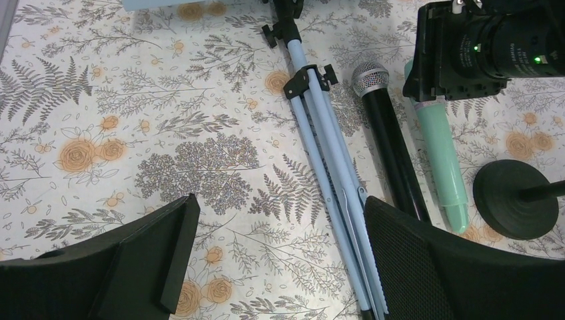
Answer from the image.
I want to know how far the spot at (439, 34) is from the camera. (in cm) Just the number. 28.8
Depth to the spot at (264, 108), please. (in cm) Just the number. 40.0
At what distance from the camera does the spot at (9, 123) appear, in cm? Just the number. 36.2
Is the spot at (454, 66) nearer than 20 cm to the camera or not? no
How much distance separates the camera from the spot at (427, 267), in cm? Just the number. 8.3
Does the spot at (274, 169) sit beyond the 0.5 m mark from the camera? no
